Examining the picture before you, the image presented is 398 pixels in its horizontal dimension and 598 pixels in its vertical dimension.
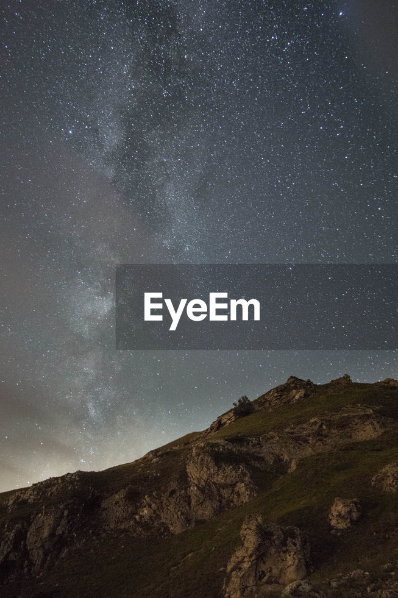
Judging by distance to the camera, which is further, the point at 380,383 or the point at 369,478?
the point at 380,383

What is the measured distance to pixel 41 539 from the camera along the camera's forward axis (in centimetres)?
4541

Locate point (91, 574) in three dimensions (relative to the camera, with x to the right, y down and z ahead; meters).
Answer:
(-12.28, 31.97, 38.44)

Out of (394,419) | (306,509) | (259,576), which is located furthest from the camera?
(394,419)

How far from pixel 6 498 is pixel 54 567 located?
109 ft

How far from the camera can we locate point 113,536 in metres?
45.0

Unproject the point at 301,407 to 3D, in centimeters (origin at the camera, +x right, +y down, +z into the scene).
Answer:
(1973, 2180, 6674)

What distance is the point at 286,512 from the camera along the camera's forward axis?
35.2 meters

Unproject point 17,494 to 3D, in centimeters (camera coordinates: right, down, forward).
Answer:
(-2960, 3256, 5521)

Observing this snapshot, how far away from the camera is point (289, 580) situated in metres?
25.7

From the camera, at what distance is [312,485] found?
40592mm

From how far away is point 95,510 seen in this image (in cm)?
4996

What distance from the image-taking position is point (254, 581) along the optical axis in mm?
27078

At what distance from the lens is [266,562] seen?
91.5 ft

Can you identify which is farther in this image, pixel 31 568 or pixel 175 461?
pixel 175 461

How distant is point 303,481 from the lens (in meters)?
42.2

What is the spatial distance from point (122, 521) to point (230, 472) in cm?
1658

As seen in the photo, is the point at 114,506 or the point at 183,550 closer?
the point at 183,550

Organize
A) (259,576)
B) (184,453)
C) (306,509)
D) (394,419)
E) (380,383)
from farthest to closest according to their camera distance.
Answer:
(380,383)
(184,453)
(394,419)
(306,509)
(259,576)

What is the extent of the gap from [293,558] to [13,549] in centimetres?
3892

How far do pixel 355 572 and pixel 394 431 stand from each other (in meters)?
33.5

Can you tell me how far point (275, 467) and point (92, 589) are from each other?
26.5 meters

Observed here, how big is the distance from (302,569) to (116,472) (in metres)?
43.5
